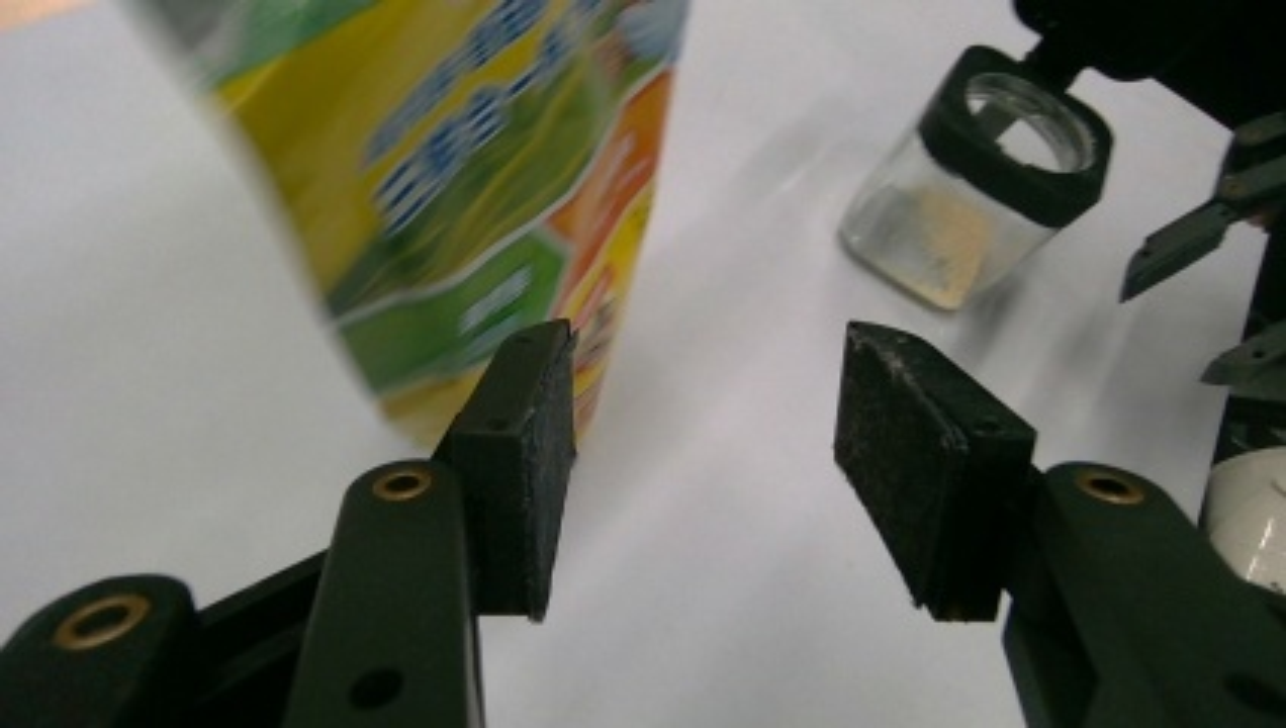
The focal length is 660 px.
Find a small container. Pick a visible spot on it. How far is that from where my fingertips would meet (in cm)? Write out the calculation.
Where the fingertips would meet: pixel (701, 375), depth ≈ 11.2 cm
Small container: pixel (993, 174), depth ≈ 25.0 cm
Forward = object depth − fingertip depth = 25.0 − 11.2 = 13.8 cm
Right of the fingertips ≈ 12.4 cm
Down from the fingertips ≈ -7.4 cm
Total distance = √(forward² + right² + down²) = √(13.8² + 12.4² + (-7.4)²) = 20.0 cm
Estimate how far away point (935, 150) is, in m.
0.256
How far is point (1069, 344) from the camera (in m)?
0.330
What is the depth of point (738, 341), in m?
0.277
